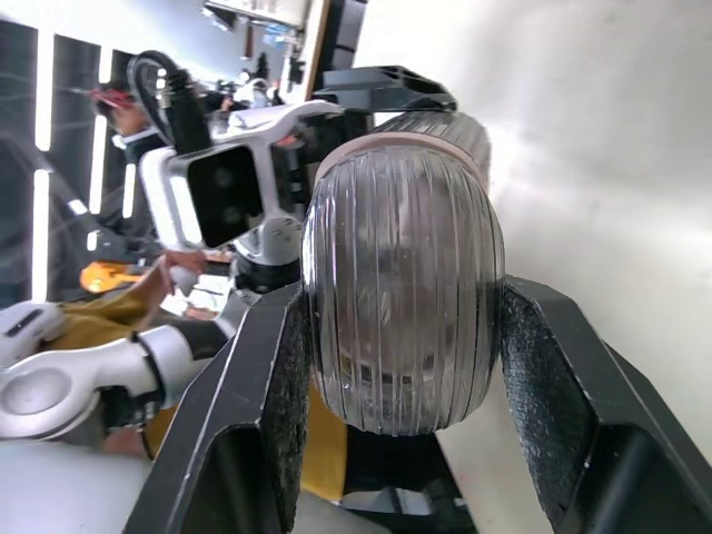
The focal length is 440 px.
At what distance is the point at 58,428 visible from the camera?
0.973 ft

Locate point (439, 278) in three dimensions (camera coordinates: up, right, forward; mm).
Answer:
(-2, 17, 86)

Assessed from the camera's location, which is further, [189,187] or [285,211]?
[285,211]

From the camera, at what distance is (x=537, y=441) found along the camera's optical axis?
0.244 feet

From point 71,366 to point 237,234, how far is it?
0.226 m

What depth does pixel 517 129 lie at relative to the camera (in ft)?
0.817

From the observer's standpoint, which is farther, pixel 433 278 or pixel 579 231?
pixel 579 231

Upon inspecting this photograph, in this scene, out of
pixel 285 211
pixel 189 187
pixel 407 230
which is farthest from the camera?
pixel 285 211

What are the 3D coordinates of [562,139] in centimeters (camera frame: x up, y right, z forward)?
(6.3, 10.2, 21.3)

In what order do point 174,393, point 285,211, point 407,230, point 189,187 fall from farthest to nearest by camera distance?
point 174,393, point 285,211, point 189,187, point 407,230

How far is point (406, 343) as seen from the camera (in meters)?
0.086

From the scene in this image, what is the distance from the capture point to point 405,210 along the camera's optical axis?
85 mm

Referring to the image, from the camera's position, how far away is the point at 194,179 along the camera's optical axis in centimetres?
17.2

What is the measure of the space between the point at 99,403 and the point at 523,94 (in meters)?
0.358

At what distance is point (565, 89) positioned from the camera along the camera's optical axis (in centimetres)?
21.7

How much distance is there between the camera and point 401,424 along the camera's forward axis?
91 millimetres

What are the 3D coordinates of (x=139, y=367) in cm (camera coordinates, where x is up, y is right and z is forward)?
(-8.1, -17.2, 34.3)

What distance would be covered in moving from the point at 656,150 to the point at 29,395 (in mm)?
396

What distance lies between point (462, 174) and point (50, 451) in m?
0.314

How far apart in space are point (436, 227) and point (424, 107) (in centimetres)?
11.1

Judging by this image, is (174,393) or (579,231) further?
(174,393)

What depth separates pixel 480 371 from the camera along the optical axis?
0.091 metres
